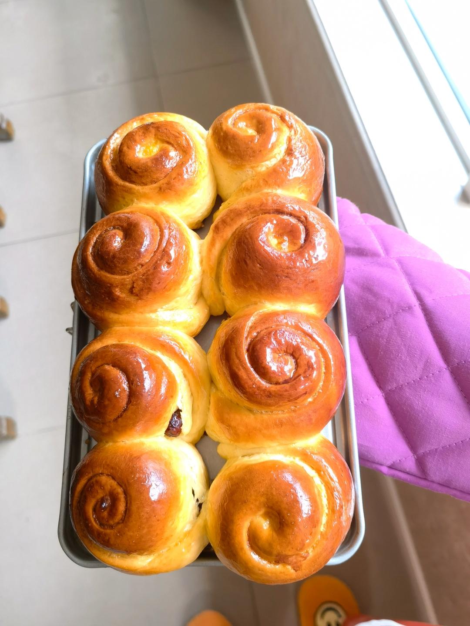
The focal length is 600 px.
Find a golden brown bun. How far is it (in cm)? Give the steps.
Pixel: (280, 511)
Endpoints: (216, 554), (347, 465)
Span in pixels = sqrt((347 - 216)**2 + (554 - 465)**2) = 158 px
Actual span ~ 8.5 cm
Distance = focal length * actual span / span in pixels = 600 * 8.5 / 158 = 32.3 cm
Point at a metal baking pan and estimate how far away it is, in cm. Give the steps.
Pixel: (205, 336)
Endpoints: (205, 562), (218, 205)
Span in pixels = sqrt((218 - 205)**2 + (562 - 205)**2) = 357 px
Actual span ~ 22.7 cm
Distance = focal length * actual span / span in pixels = 600 * 22.7 / 357 = 38.2 cm
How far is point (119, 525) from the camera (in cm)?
32.6
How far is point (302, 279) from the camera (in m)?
0.355
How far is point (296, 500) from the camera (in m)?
0.319
